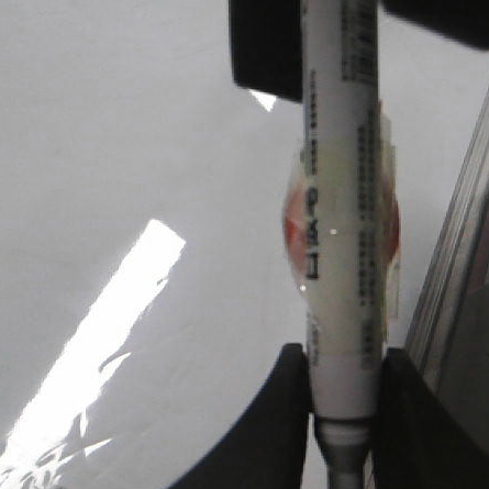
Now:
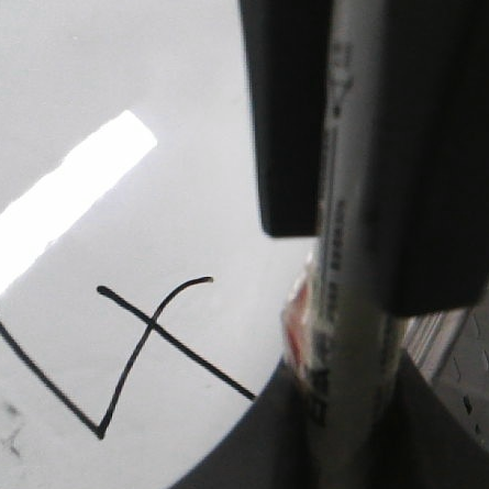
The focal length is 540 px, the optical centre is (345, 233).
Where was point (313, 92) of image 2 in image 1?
moved
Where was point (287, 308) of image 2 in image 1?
moved
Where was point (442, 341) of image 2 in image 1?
[443, 328]
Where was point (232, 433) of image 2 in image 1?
on the gripper
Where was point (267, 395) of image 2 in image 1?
on the gripper
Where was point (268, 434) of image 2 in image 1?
on the gripper
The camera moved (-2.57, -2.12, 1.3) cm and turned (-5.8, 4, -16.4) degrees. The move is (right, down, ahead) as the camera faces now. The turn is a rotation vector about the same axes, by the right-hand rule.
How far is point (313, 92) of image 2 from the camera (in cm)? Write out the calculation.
Match in image 1: it moved, so can't triangulate
Estimated depth: about 8.0 cm
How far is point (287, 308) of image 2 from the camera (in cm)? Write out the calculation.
Match in image 1: it moved, so can't triangulate
Estimated depth: about 10.3 cm
